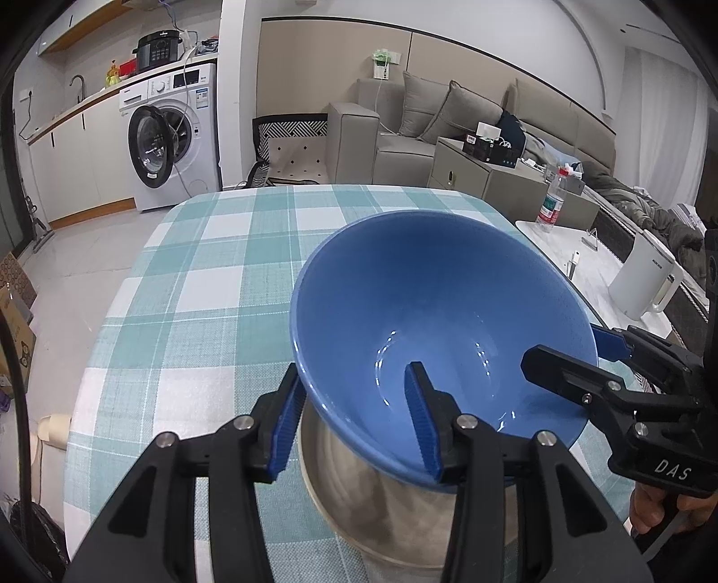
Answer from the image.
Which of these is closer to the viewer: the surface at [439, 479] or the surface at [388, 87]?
The surface at [439, 479] is closer to the camera.
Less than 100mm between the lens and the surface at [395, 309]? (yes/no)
no
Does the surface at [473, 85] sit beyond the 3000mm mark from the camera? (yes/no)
no
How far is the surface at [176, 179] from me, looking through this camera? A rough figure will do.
1229mm or so.
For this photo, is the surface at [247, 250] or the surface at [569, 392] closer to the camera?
Closer: the surface at [569, 392]
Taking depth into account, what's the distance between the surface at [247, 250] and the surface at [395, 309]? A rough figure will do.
The distance is about 241mm.
